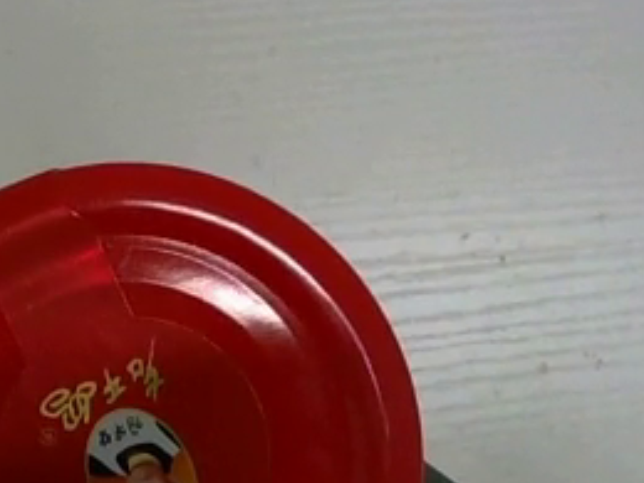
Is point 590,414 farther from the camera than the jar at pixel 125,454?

Yep

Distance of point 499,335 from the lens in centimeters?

Around 24.9 centimeters

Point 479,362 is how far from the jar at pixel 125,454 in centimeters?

Around 15.6 centimeters

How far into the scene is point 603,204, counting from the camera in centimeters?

Around 25.9 centimeters

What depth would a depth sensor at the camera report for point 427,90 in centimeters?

Around 26.0 centimeters

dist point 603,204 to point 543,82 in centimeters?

Around 3.4 centimeters

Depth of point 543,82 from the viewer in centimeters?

Around 26.4 centimeters

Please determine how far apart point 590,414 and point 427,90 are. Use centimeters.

Around 9.1 centimeters

